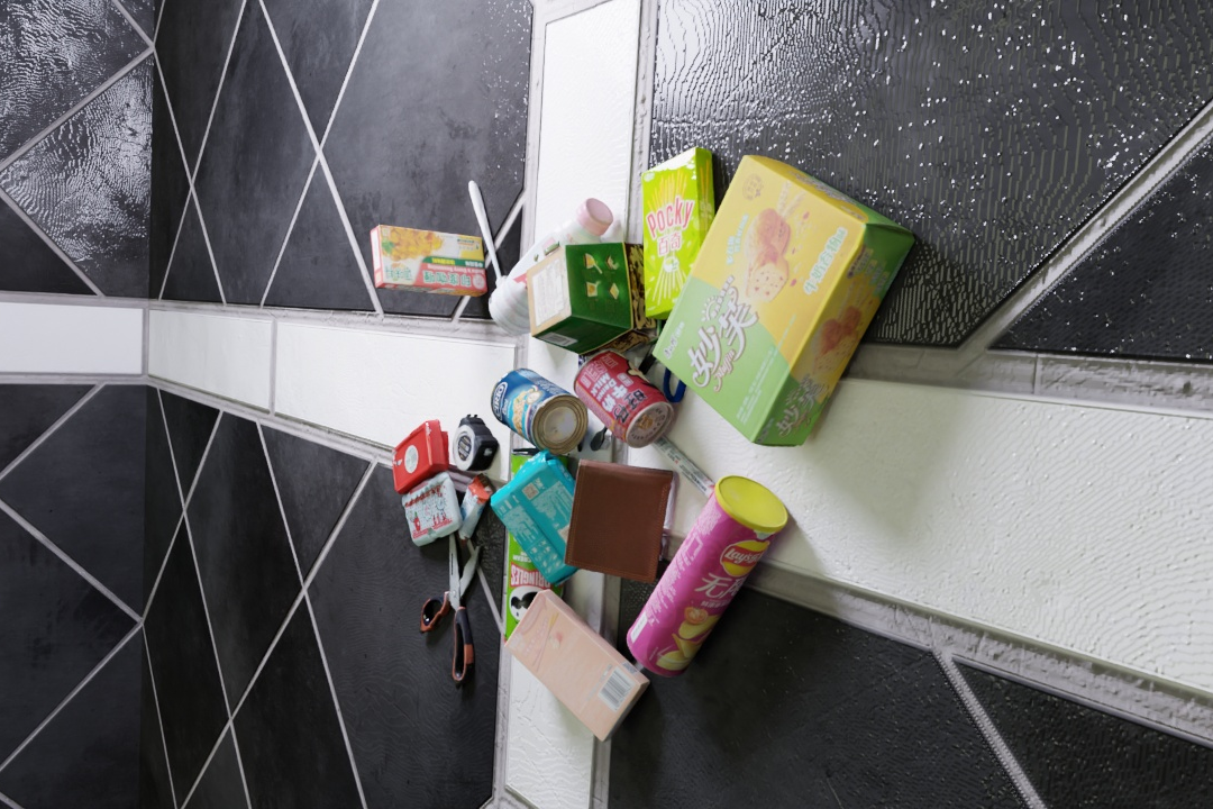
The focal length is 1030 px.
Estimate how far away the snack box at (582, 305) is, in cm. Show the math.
Edges: (529, 322), (655, 322)
Actual size parallel to the image plane ≈ 13.5 cm
Apparent size = 655 − 529 = 126 px
Distance from the camera = focal length × actual size ÷ apparent size = 1030 × 13.5 ÷ 126 = 110.4 cm
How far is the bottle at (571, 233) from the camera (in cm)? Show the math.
Edges: (597, 199), (498, 326)
Actual size parallel to the image plane ≈ 18.8 cm
Apparent size = √((597 − 498)² + (326 − 199)²) = 161 px
Distance from the camera = focal length × actual size ÷ apparent size = 1030 × 18.8 ÷ 161 = 120.3 cm
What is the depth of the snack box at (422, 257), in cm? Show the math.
Edges: (372, 255), (486, 267)
Actual size parallel to the image plane ≈ 14.9 cm
Apparent size = √((486 − 372)² + (267 − 255)²) = 115 px
Distance from the camera = focal length × actual size ÷ apparent size = 1030 × 14.9 ÷ 115 = 133.5 cm
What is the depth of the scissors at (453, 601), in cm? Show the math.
Edges: (460, 538), (453, 681)
Actual size parallel to the image plane ≈ 20.1 cm
Apparent size = √((460 − 453)² + (681 − 538)²) = 143 px
Distance from the camera = focal length × actual size ÷ apparent size = 1030 × 20.1 ÷ 143 = 144.8 cm
